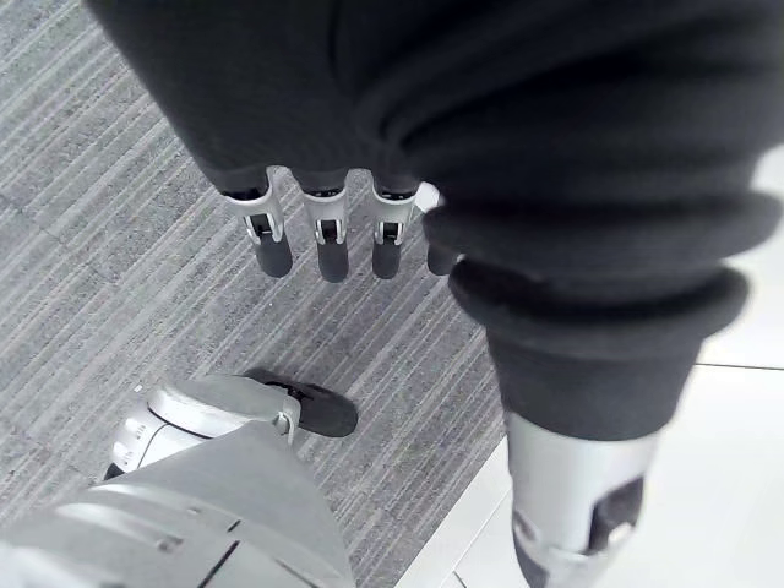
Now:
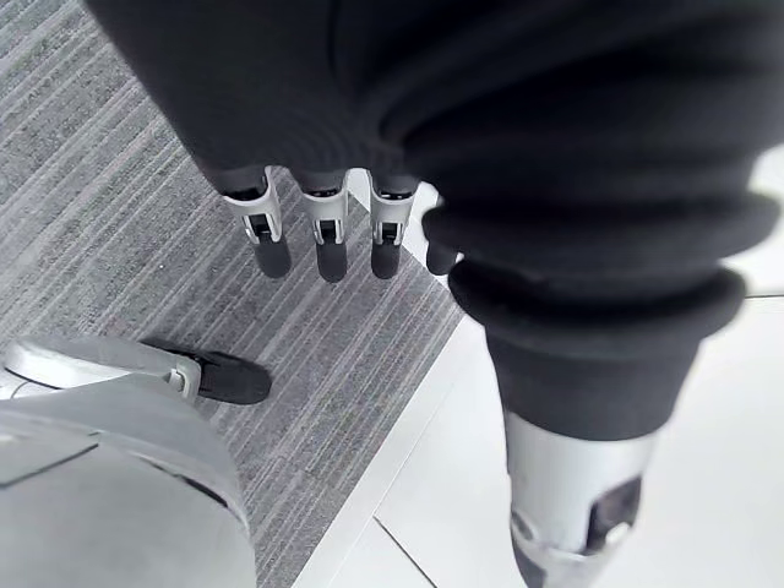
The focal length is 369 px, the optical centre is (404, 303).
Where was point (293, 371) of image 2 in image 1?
[379, 408]
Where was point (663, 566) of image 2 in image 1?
out of view
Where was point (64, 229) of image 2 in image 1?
[195, 271]
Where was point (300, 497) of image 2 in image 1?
[378, 537]
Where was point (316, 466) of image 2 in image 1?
[395, 506]
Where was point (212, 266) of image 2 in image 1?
[313, 304]
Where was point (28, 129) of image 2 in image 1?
[172, 184]
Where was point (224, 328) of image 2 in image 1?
[319, 362]
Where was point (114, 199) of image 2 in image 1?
[237, 244]
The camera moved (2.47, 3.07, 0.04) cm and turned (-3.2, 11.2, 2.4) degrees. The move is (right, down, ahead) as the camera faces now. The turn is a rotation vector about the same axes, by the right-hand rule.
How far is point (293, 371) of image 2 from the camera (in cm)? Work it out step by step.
Same point in image 1: (379, 408)
Lens distortion: small
Without the rotation = (379, 408) rotated by (3.2, -11.2, -2.4) degrees = (310, 391)
Disparity in y = 391 - 371 = 20 px
Pixels from centre = 391 - 303 = 88 px
Depth = (focal length × move down - pixels from centre × move ahead) / disparity = (369 × 3.07 - 88 × 0.04) / 20 = (1132.83 - 3.52) / 20 = 1129.31 / 20 = 56.5 cm
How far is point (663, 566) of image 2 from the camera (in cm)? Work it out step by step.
Same point in image 1: out of view, so can't triangulate
Estimated depth ≈ 28.0 cm
